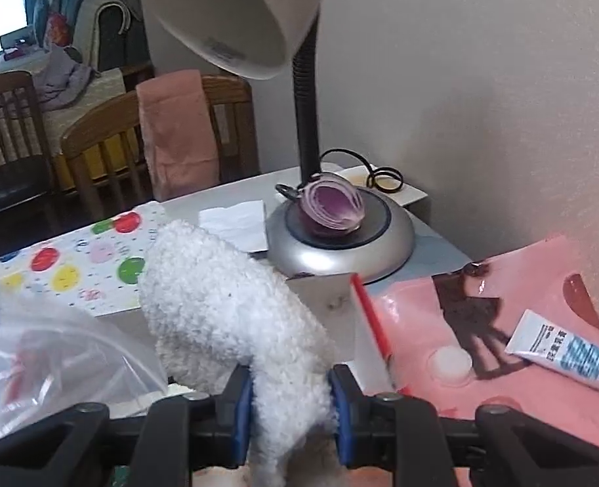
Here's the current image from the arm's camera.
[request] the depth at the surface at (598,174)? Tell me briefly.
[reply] That's 0.411 metres.
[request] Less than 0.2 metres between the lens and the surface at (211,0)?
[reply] No.
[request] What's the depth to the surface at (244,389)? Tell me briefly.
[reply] It's 0.109 metres away.
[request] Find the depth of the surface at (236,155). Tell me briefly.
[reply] It's about 1.210 metres away.
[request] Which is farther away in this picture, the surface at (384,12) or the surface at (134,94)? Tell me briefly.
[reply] The surface at (134,94) is deeper.
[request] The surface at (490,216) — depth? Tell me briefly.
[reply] About 0.573 metres.
